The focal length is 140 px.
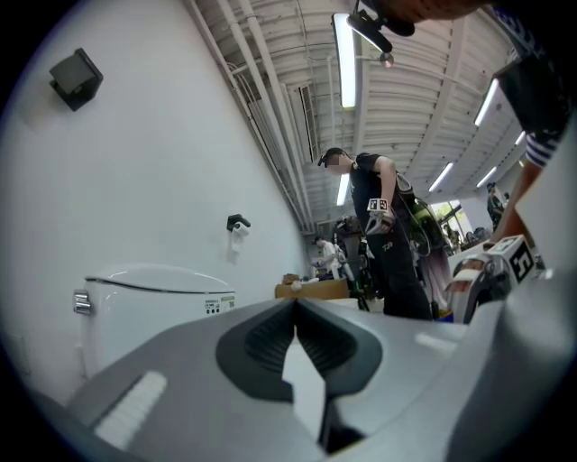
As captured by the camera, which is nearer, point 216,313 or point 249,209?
point 216,313

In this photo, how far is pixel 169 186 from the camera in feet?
1.58

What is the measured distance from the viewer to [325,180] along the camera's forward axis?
3.04 metres

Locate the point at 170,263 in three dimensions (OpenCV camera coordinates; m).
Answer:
(-0.495, 0.137, 0.450)

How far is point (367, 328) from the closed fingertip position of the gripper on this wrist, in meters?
0.06

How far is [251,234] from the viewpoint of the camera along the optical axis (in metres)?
1.22

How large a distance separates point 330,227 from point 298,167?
8.022ft

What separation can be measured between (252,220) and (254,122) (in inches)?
52.18

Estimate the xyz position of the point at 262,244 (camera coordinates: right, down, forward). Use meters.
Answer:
(-0.293, 0.151, 1.431)

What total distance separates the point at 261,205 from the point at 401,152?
10.565 feet

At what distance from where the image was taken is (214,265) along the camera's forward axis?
0.70m

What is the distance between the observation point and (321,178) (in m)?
2.95

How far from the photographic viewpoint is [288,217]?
2.99m

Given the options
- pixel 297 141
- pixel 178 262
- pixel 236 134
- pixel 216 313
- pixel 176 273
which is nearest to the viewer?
pixel 176 273

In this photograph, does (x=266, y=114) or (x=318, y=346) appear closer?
(x=318, y=346)

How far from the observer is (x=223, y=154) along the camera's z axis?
0.93m

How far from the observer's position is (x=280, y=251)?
200.1cm

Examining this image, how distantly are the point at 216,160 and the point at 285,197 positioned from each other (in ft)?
6.89

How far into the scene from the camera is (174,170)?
0.51 m

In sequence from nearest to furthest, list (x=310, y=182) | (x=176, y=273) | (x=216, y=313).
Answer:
1. (x=176, y=273)
2. (x=216, y=313)
3. (x=310, y=182)

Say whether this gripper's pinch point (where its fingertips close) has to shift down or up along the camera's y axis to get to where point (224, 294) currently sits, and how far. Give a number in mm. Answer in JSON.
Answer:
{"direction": "down", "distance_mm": 131}

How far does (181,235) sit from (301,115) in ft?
6.48

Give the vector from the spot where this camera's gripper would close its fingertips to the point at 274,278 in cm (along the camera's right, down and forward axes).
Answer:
(-19.4, 52.1, 144.4)

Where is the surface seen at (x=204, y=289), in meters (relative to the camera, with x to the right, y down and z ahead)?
(-0.213, 0.147, 0.289)

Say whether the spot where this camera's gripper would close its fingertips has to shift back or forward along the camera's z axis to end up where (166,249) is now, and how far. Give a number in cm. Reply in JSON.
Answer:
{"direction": "forward", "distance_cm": 33.1}

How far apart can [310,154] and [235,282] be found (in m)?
2.21

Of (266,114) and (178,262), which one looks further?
(266,114)
